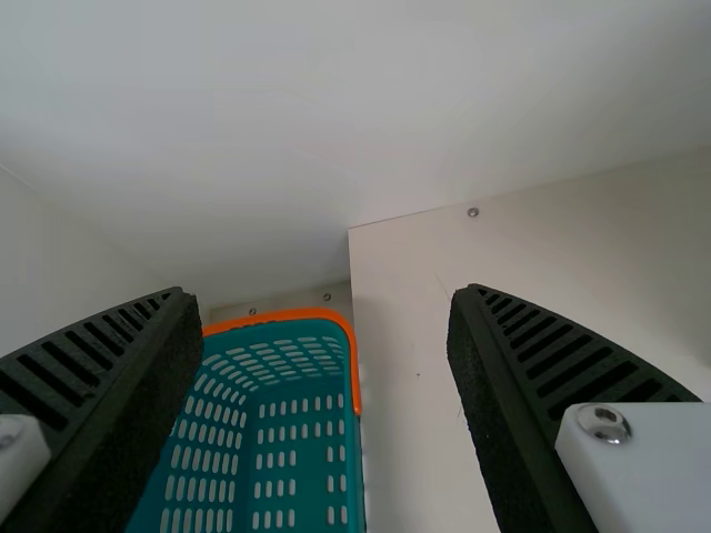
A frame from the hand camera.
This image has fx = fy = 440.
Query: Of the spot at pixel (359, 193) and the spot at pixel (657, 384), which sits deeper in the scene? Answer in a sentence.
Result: Of the spot at pixel (359, 193) and the spot at pixel (657, 384), the more distant from the viewpoint is the spot at pixel (359, 193).
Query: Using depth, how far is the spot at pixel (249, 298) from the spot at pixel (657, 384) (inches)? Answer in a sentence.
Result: The segment joining the spot at pixel (249, 298) and the spot at pixel (657, 384) has a length of 29.5 inches.
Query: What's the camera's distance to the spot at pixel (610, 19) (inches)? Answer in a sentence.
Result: As far as I can tell, the spot at pixel (610, 19) is 15.2 inches from the camera.
